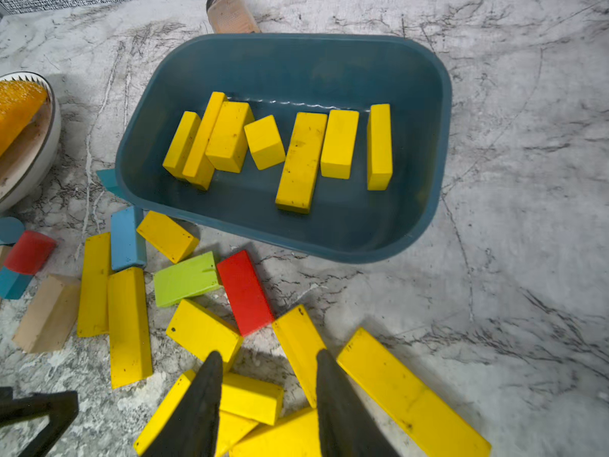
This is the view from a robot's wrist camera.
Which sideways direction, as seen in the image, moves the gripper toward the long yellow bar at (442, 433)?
Right
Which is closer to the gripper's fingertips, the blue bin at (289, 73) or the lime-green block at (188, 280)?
The lime-green block
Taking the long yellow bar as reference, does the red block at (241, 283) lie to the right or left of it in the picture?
Left
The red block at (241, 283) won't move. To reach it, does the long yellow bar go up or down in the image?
Up
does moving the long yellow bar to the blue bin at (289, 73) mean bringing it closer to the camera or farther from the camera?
Farther
